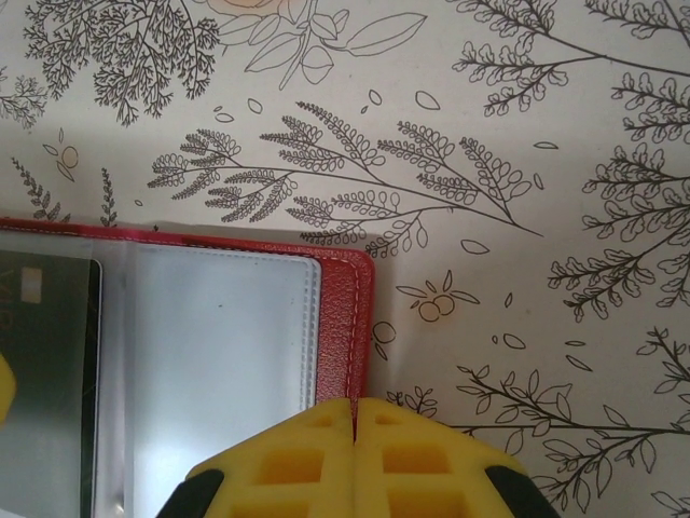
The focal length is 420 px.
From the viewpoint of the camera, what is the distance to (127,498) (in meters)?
0.131

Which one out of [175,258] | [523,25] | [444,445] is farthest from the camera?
[175,258]

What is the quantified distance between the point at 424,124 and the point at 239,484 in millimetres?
84

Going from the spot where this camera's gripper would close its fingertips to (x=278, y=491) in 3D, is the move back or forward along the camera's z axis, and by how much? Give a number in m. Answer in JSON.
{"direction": "back", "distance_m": 0.035}

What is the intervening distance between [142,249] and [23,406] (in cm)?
6.7

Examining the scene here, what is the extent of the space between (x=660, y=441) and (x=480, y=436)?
0.120ft

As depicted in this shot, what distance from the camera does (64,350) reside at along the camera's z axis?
5.05 inches

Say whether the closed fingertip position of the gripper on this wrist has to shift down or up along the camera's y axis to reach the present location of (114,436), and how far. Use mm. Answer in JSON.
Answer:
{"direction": "down", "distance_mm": 20}

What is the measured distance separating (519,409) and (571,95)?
0.072 meters

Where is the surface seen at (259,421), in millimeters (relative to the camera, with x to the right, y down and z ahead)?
(-24, 45, 115)

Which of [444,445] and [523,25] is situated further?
[523,25]

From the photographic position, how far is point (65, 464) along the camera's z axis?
0.130 metres

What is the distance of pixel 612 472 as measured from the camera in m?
0.091

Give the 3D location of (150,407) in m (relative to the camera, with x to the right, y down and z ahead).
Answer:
(-0.059, 0.045, 0.126)

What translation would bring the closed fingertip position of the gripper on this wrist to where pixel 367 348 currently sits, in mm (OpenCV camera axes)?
(4, -13, 14)

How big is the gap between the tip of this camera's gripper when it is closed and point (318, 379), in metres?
0.019

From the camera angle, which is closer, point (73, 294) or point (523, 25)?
point (523, 25)

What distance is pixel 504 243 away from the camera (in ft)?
0.318

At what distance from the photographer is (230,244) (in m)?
0.119

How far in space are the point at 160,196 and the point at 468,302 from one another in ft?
0.313

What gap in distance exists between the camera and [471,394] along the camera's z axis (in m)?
0.100

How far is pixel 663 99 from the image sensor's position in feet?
0.282

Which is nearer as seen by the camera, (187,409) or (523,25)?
(523,25)

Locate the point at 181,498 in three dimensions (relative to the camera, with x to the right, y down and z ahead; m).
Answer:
(-0.023, 0.032, 0.056)

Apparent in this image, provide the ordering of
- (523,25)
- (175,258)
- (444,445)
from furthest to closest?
(175,258) → (523,25) → (444,445)

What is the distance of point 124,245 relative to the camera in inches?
4.93

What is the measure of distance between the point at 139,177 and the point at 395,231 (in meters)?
0.083
